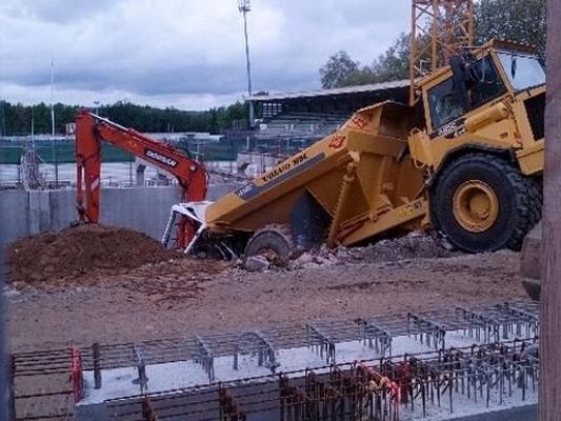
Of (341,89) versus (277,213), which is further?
(341,89)

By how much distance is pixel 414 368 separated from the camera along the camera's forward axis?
5.41m

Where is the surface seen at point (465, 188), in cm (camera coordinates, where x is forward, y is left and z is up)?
(1230, -252, 29)

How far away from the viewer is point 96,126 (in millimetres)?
17928

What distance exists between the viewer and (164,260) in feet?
48.1

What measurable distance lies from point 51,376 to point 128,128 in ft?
39.9

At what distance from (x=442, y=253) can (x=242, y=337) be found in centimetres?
726

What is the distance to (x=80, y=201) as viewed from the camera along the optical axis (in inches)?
716

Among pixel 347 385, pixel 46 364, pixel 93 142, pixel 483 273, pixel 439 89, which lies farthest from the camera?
pixel 93 142

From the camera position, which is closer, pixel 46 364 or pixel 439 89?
pixel 46 364

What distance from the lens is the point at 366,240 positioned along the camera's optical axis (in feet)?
45.9

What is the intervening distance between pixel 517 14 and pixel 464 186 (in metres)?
36.5

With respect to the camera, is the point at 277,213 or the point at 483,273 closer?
the point at 483,273

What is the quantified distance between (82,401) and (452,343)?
2608 mm

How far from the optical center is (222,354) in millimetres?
5735

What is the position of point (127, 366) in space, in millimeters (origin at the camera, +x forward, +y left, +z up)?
(5556, 937, -959)

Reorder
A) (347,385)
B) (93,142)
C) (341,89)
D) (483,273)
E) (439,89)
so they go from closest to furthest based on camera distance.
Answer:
(347,385), (483,273), (439,89), (93,142), (341,89)

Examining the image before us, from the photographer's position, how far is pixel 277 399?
5109 mm

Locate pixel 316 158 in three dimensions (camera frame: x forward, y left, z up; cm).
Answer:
(1360, -54, 78)

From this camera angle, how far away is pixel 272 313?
30.4ft

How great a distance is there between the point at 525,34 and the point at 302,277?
123 feet

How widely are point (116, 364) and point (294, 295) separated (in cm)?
468

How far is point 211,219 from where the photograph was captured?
1529 cm
